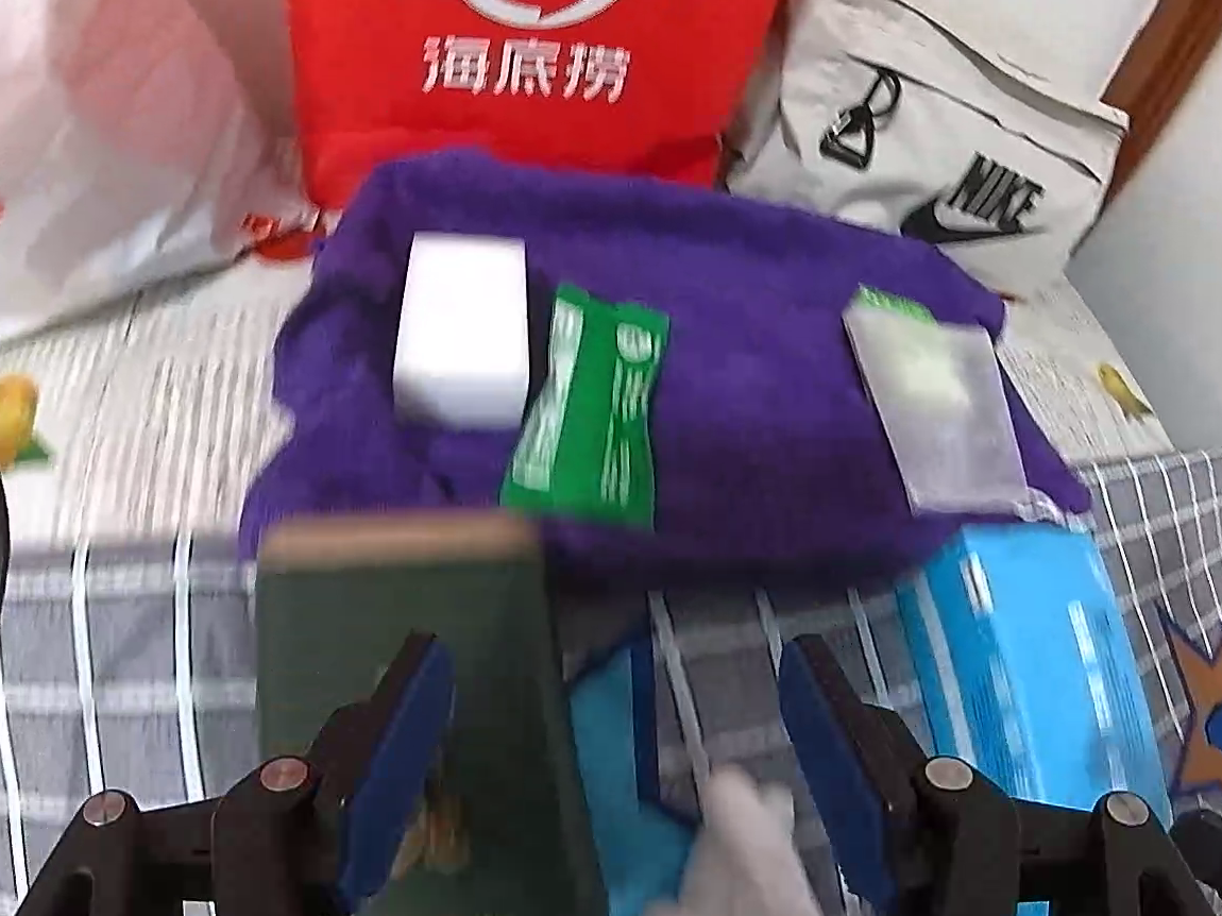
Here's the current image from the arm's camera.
- shallower of the white sponge block at (463, 342) and the purple towel at (776, 472): the white sponge block
- required jaw opening for the white sponge block at (463, 342): 0.049m
- range to the small green packet at (581, 457): 0.244m
